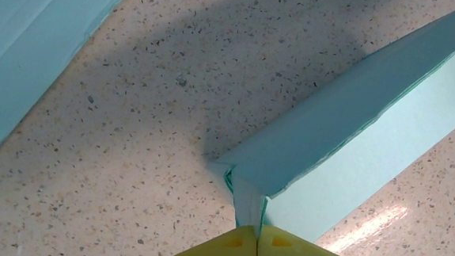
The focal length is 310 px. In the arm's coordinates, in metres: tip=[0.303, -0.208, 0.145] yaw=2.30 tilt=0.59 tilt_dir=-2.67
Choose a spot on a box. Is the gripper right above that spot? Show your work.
Box: pixel (356, 106)
Going straight down, the gripper lands at: (227, 194)
Offset right in the image ~ 0.042 m
Offset up in the image ~ 0.046 m
Image right, in the arm's axes = (cos(yaw), sin(yaw)) = (cos(2.30), sin(2.30)) = (-0.666, 0.746)
Image up, in the arm's axes = (-sin(yaw), cos(yaw)) = (-0.746, -0.666)
Move = offset right * image right + offset up * image up = 0.042 * (-0.666, 0.746) + 0.046 * (-0.746, -0.666) = (-0.062, 0.001) m
Target = tip + move = (0.303, -0.208) + (-0.062, 0.001) = (0.241, -0.207) m
Distance to move = sqrt((-0.062)**2 + 0.001**2) = 0.062 m
Lined up (within 0.02 m)? 0.062 >= 0.02, so no
